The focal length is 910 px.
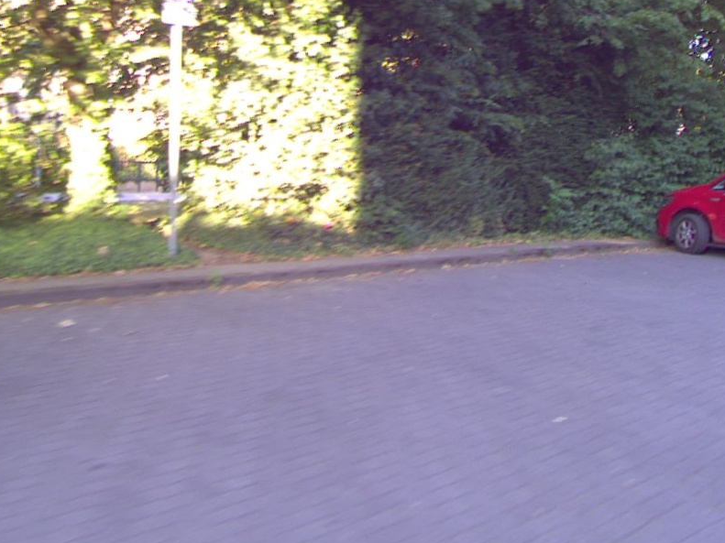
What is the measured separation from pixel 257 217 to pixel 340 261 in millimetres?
1228

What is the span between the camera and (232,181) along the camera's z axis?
1251cm

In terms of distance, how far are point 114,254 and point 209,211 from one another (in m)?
3.70

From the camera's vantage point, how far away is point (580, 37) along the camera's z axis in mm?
15161

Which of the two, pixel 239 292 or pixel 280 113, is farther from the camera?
pixel 280 113

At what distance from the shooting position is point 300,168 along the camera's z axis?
11.0 m

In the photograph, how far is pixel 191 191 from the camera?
39.8ft

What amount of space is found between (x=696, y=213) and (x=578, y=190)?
180 centimetres

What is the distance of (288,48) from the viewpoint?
11.4 meters

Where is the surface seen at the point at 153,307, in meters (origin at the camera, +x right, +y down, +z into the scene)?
(-1.81, 0.30, 7.81)

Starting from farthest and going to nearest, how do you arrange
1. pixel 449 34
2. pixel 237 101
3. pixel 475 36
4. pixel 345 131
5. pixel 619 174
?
pixel 619 174 > pixel 449 34 > pixel 475 36 > pixel 345 131 > pixel 237 101

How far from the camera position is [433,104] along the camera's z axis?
13.5 meters

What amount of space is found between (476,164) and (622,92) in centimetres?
482

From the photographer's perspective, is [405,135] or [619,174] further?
[619,174]

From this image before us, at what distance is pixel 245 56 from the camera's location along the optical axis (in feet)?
34.7

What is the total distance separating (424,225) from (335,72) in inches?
103

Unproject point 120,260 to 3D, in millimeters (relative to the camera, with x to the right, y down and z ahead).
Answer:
(-2454, -99, 9072)

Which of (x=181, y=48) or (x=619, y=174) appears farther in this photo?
(x=619, y=174)

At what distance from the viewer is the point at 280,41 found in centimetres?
1074

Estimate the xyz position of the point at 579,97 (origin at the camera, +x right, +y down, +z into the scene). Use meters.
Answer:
(3.57, -2.77, 15.27)

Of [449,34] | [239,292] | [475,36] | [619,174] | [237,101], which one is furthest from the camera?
[619,174]

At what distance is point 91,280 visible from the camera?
8.26m

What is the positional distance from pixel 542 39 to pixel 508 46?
0.68 meters
